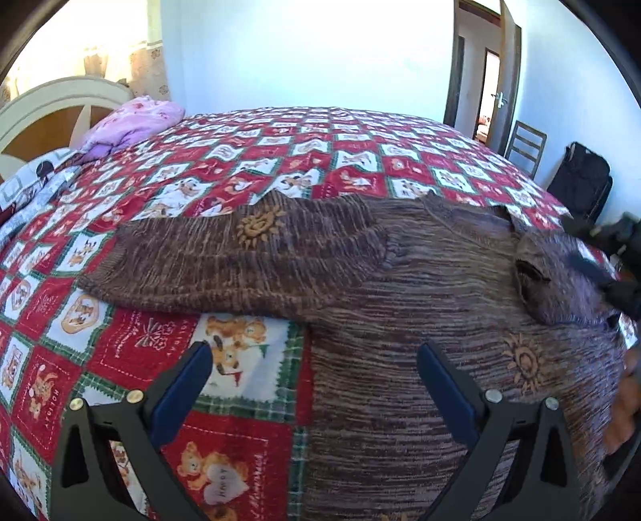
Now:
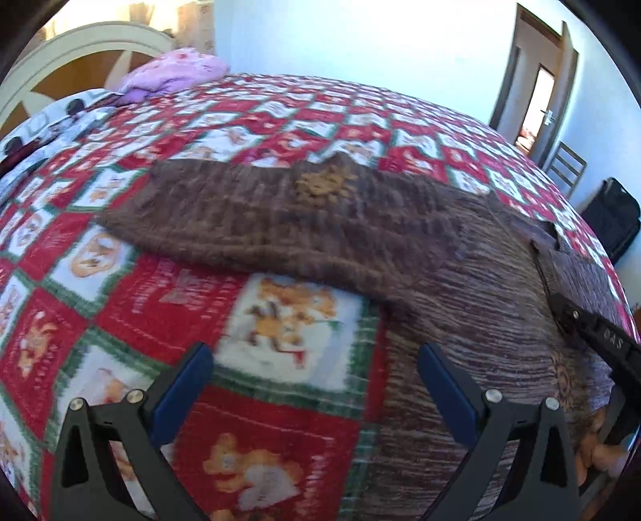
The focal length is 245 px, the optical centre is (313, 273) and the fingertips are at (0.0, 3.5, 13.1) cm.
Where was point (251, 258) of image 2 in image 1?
[198, 302]
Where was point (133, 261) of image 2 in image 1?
[111, 316]
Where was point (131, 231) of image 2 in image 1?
[106, 291]
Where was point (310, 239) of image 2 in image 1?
[245, 279]
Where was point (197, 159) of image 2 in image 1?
[155, 218]
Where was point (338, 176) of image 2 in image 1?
[270, 215]
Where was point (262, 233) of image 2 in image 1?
[207, 279]
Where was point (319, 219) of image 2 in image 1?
[253, 258]
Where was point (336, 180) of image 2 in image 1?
[268, 220]
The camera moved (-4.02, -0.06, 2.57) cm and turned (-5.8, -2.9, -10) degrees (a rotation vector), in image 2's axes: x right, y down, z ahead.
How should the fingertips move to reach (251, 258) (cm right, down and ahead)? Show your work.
Same point in image 1: (198, 302)
Lens distortion: too large to triangulate
Estimated depth ≈ 14.4 cm
Right of the camera = (x - centre x) × depth / focal length = (251 - 313) × 14.4 / 245 = -3.6 cm
Down from the camera = (y - centre y) × depth / focal length = (258 - 273) × 14.4 / 245 = -0.9 cm
Offset = (right, down, depth) - fingertips = (-3.6, -0.9, 14.4) - (0.0, 3.5, 13.1) = (-3.6, -4.4, 1.3) cm
Between the fingers? no
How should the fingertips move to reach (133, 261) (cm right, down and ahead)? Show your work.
Same point in image 1: (111, 316)
Lens distortion: too large to triangulate
Estimated depth ≈ 14.1 cm
Right of the camera ≈ -12.9 cm
Down from the camera ≈ -0.8 cm
Offset = (right, down, depth) - fingertips = (-12.9, -0.8, 14.1) - (0.0, 3.5, 13.1) = (-12.9, -4.3, 1.0) cm
Between the fingers? no
